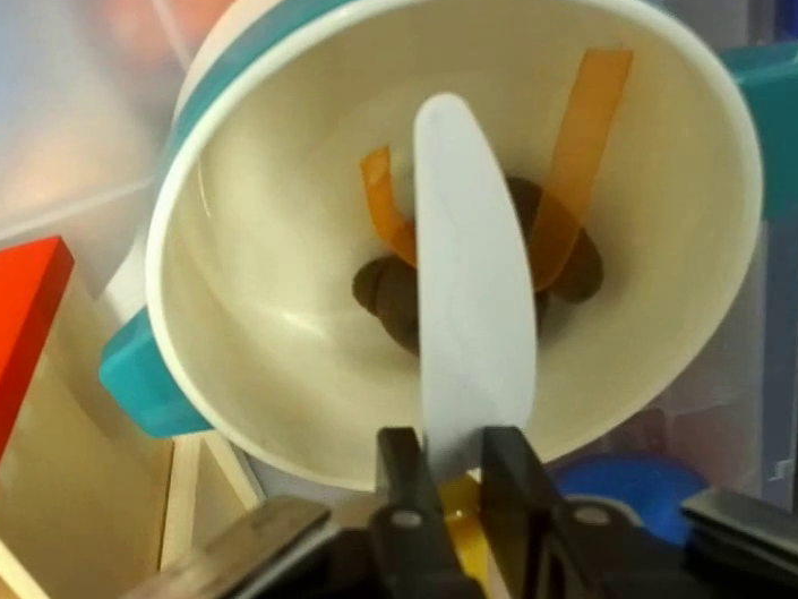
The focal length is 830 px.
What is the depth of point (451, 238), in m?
0.16
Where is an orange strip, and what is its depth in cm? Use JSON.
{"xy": [593, 101], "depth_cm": 18.2}
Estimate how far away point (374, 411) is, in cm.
23.7
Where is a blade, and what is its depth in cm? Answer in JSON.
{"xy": [478, 313], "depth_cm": 16.2}
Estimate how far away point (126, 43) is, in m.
0.20
